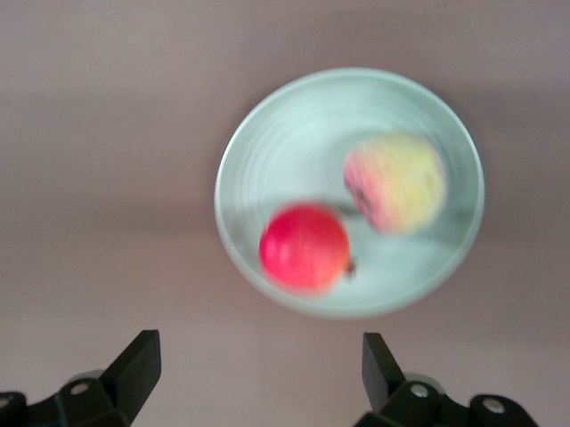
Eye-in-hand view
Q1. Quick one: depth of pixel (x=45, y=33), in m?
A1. 0.287 metres.

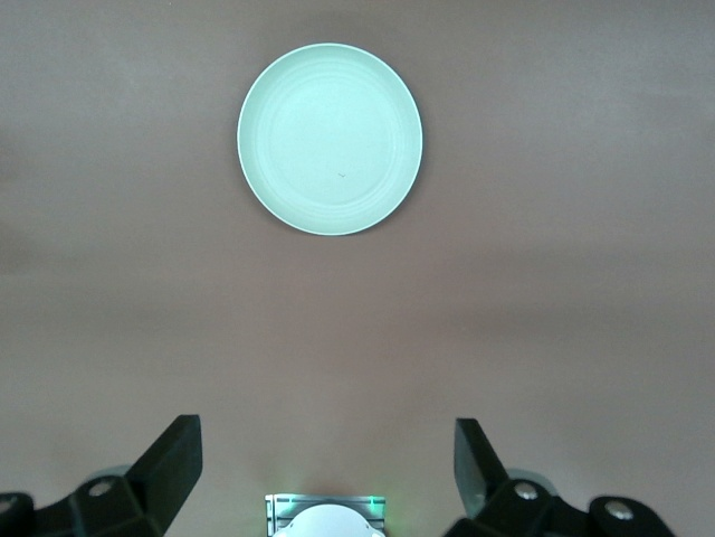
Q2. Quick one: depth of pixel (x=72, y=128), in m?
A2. 0.542 metres.

